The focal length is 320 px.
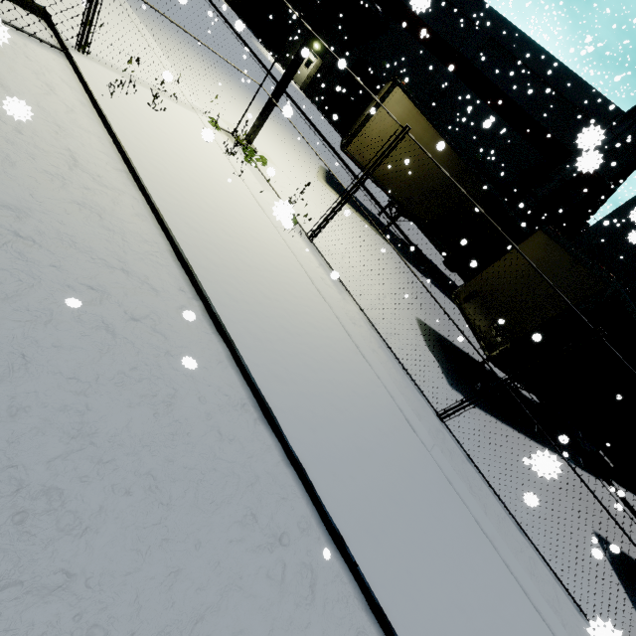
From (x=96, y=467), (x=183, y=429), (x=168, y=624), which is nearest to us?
(x=168, y=624)

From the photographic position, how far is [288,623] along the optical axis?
2.50m

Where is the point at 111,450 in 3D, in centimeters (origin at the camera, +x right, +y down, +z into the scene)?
(-158, 101, 243)

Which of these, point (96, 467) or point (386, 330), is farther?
point (386, 330)

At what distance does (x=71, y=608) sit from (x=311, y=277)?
508 cm

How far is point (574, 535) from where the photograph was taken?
25.4 ft

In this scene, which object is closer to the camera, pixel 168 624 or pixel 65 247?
pixel 168 624

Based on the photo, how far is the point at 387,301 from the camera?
8.72 metres

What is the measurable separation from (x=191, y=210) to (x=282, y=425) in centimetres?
351

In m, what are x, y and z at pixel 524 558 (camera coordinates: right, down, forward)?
(3.47, 4.05, 5.35)

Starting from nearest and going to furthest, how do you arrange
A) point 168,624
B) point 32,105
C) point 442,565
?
point 168,624 → point 442,565 → point 32,105

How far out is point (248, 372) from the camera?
3832 mm

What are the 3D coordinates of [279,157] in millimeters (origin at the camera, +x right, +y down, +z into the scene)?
(-1303, -5465, 10828)

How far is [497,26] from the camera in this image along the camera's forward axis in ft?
62.2

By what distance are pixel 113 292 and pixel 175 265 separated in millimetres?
969

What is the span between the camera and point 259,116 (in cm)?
850

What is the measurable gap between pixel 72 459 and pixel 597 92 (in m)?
25.5

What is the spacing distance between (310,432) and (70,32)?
820 centimetres

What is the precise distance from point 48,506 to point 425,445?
4.74 meters

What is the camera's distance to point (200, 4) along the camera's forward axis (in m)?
20.0

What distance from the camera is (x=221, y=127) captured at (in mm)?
8273

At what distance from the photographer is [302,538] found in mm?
3012

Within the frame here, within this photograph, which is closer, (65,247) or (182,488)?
(182,488)
